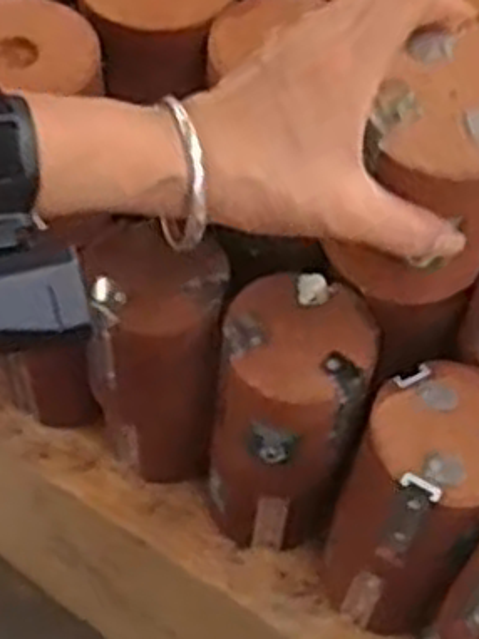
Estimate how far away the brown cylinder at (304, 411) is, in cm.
63.2
